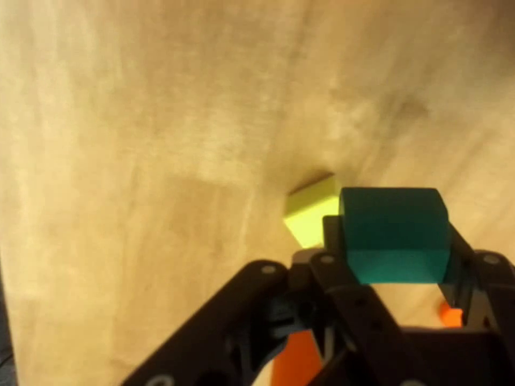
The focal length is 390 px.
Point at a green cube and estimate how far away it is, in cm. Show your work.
Position in the image: (394, 262)
Edge pixels: (344, 236), (453, 235)
Span in the image = √((453 − 344)² + (236 − 235)²) = 109 px
Real span ≈ 4.0 cm
Depth = focal length × real span ÷ span in the image = 390 × 4.0 ÷ 109 = 14.3 cm
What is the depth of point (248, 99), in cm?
20.7
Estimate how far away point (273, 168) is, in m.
0.23
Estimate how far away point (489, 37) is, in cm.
19.8
